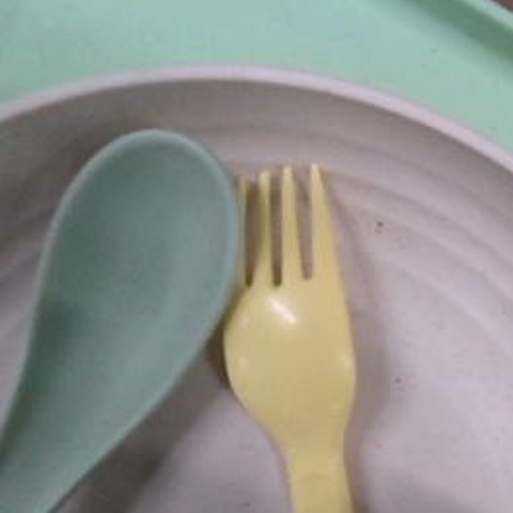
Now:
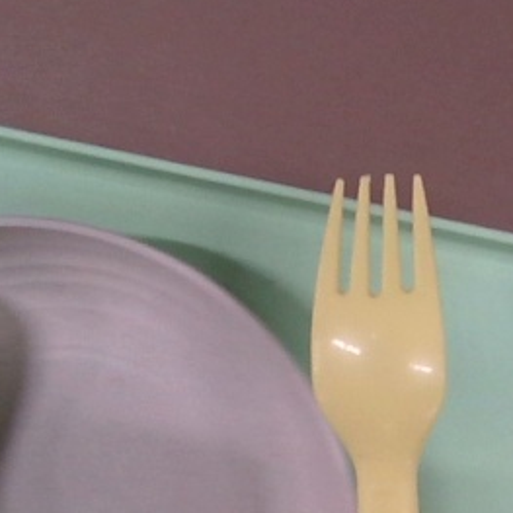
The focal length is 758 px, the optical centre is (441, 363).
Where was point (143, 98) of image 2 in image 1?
out of view
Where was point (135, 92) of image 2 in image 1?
out of view
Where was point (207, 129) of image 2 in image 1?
out of view
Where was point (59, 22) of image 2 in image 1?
out of view
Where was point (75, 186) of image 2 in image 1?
[432, 85]
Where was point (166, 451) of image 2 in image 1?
[431, 492]
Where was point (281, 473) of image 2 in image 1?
out of view
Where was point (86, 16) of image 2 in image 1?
out of view
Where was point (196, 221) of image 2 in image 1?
out of view
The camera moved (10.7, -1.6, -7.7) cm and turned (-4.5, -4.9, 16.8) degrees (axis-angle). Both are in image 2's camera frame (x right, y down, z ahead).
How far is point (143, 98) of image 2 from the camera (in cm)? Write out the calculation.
In image 1: out of view, so can't triangulate
Estimated depth ≈ 23.4 cm
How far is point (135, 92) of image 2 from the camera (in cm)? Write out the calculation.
In image 1: out of view, so can't triangulate
Estimated depth ≈ 23.4 cm
